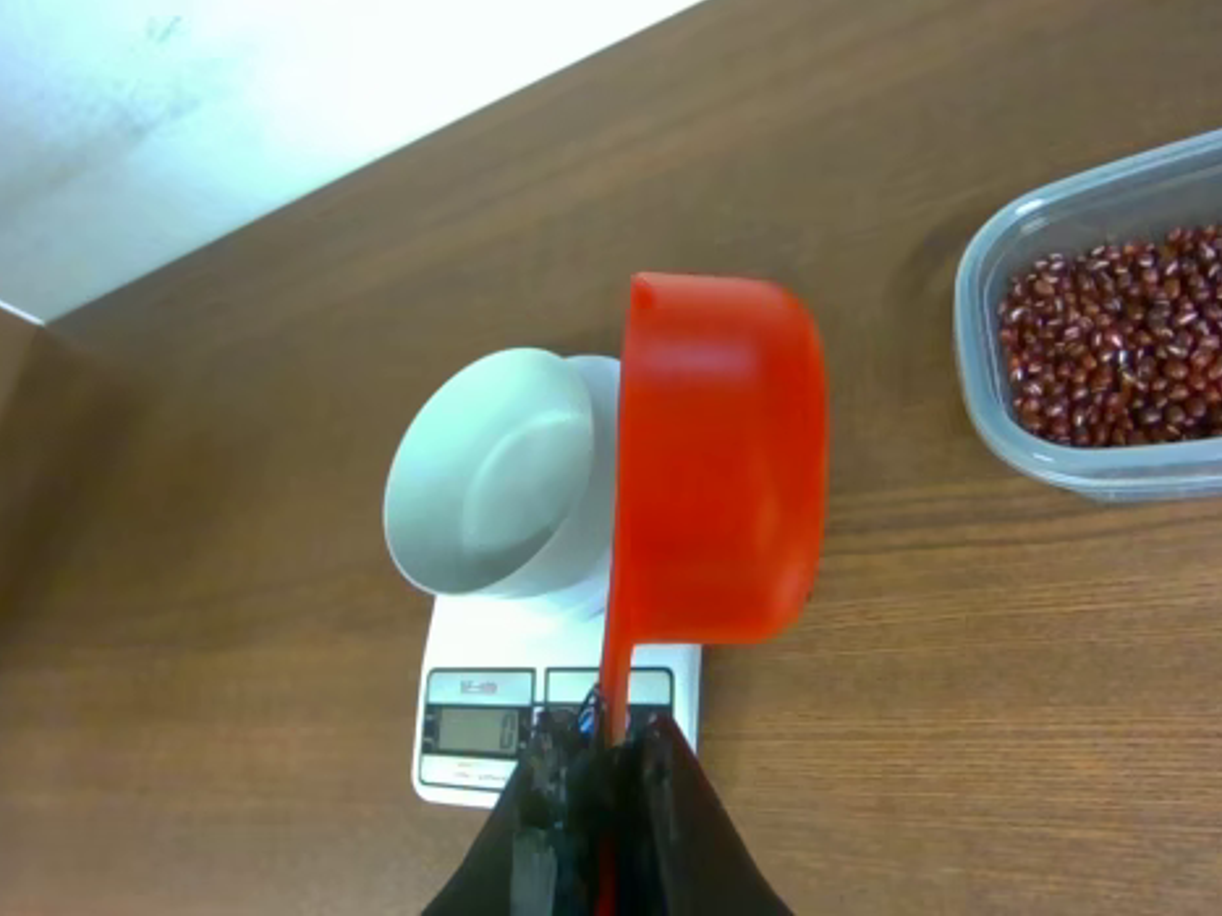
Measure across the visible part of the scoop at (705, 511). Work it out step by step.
Actual size ≈ 2.4 cm
Edge pixels: (619, 506), (820, 519)
Size in the image = √((820 - 619)² + (519 - 506)²) = 201 px
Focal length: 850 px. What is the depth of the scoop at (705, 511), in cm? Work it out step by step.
Distance from the camera = focal length · actual size / size in the image = 850 · 2.4 / 201 = 10.1 cm
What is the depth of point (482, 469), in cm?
43.9
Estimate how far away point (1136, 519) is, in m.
0.313
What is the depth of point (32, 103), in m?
0.707
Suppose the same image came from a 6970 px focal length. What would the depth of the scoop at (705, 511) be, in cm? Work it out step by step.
Distance from the camera = focal length · actual size / size in the image = 6970 · 2.4 / 201 = 83.2 cm
